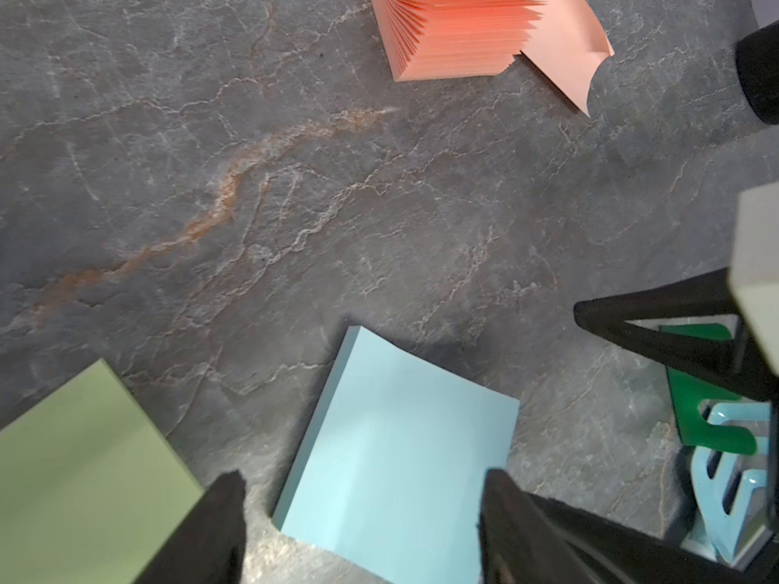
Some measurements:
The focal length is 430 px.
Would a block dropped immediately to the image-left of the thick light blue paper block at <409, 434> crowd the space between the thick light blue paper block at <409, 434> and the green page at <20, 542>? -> Yes
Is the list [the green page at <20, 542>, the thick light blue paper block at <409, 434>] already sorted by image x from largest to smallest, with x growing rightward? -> No
